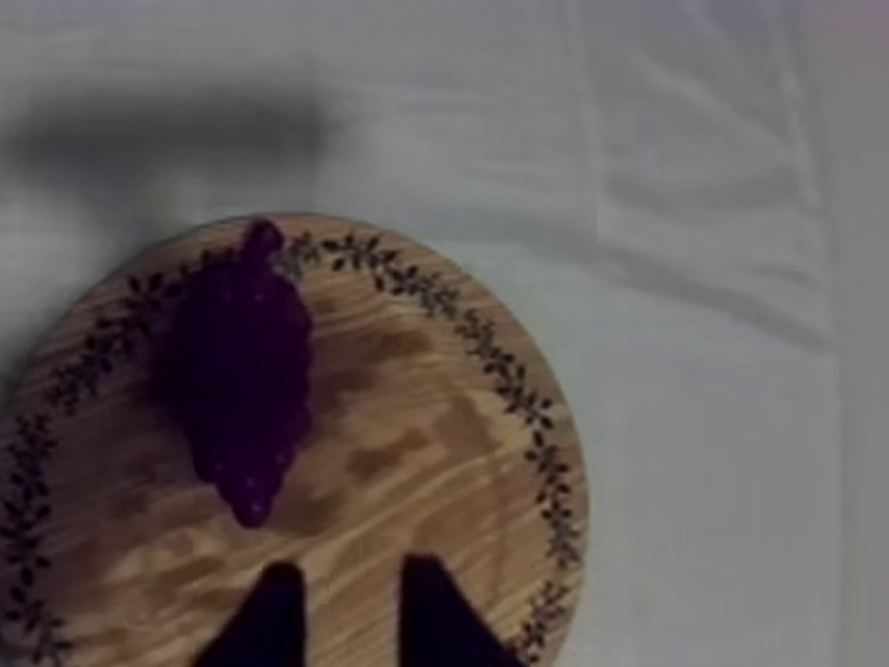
Suppose a robot must pull the grapes at (x=242, y=389), not push it, so it ends up further off-centre in the image. Which side of the grapes at (x=242, y=389) should the gripper hold, right or left?
=> left
To remove the grapes at (x=242, y=389) from the shot by discarding one half, right or left, which half goes?
=> left
